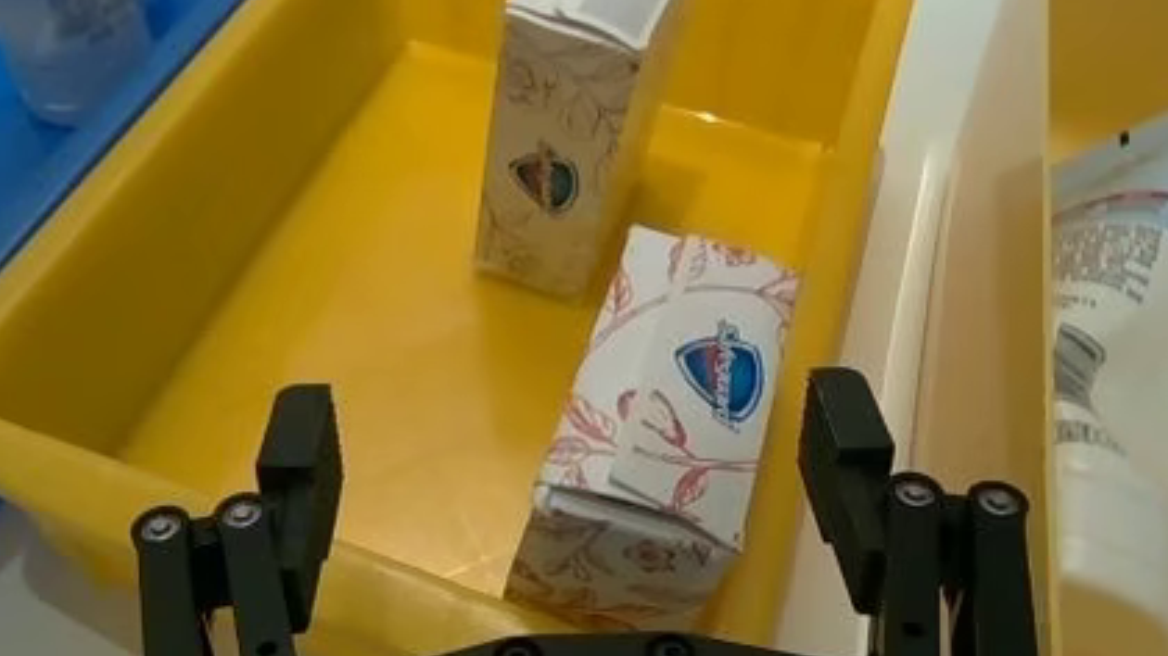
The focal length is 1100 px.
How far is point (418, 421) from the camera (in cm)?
30.2
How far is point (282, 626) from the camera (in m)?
0.139
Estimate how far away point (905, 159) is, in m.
0.376
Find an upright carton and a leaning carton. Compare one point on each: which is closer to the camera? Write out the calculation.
Upright carton: pixel (577, 95), depth: about 26.6 cm
Leaning carton: pixel (671, 412), depth: about 17.8 cm
Compare the depths: 17.8 < 26.6
Closer to the camera: leaning carton
